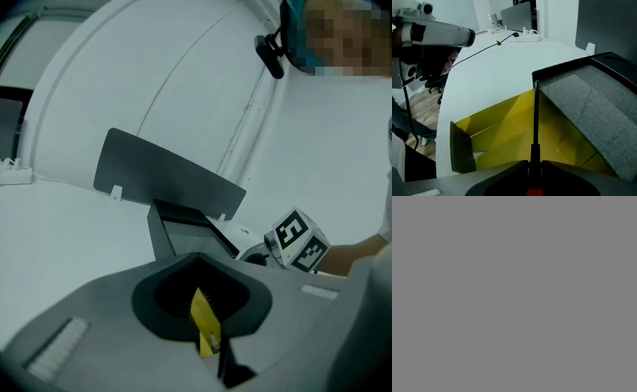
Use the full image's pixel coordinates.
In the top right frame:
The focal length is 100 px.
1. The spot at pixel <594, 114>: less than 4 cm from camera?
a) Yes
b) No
b
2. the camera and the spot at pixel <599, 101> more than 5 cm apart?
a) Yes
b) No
a
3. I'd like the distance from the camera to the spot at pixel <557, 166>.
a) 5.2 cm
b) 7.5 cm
b
